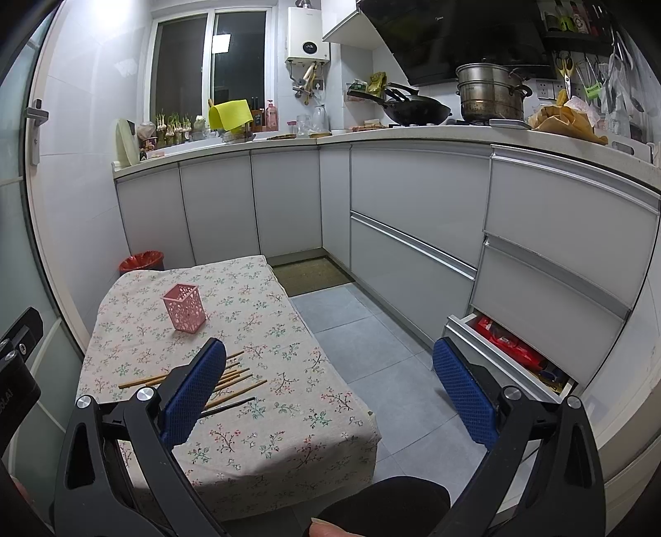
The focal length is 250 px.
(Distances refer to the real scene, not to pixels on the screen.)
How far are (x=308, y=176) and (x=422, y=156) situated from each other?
0.875 metres

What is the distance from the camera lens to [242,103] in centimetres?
137.2

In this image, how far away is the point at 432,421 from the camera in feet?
2.078

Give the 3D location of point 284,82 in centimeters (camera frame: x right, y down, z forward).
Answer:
(-36.9, -146.7, 157.7)

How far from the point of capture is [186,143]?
4.917ft

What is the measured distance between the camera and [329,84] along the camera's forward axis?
63.40 inches

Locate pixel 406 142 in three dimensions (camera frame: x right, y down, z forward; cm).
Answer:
(24.9, -42.3, 74.3)

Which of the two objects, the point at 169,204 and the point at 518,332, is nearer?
the point at 518,332

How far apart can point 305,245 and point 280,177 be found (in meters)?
0.470

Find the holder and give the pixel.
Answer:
(185, 307)

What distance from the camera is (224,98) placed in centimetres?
156.8

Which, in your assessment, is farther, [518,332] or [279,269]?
[279,269]

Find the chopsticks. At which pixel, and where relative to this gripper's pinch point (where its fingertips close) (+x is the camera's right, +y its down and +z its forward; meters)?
(235, 380), offset (-0.186, 0.175, 0.303)

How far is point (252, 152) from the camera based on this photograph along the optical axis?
1.251m

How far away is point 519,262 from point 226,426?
68.7 cm

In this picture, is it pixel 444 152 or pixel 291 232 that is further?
pixel 291 232

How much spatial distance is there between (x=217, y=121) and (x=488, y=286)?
1.644 metres

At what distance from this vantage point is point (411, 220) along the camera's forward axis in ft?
2.738

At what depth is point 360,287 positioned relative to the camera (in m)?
1.381

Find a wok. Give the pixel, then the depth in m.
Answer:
[417,108], 0.918 m

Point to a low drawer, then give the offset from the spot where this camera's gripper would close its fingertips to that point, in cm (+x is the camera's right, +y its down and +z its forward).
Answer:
(508, 351), offset (44.8, 17.1, 38.0)
